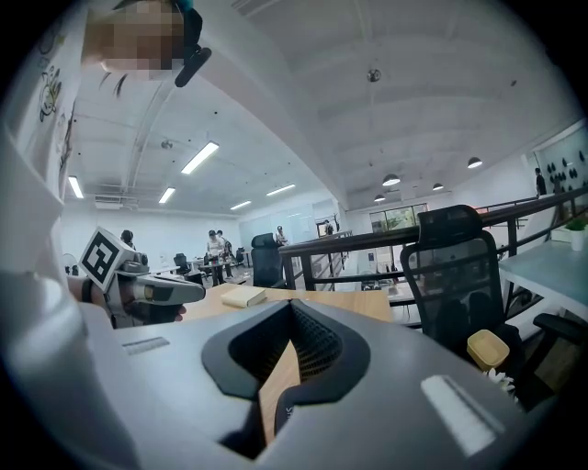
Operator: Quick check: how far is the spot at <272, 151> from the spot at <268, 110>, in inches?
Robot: ~97.3 inches
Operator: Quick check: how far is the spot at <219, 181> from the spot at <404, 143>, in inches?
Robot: ~223.7 inches
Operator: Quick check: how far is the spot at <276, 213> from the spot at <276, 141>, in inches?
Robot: ~113.0 inches
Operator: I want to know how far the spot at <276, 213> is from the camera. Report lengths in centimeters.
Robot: ~540.6 centimeters
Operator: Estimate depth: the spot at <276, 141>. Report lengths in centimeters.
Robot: ~292.2 centimeters
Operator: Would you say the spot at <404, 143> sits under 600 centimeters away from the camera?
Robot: yes
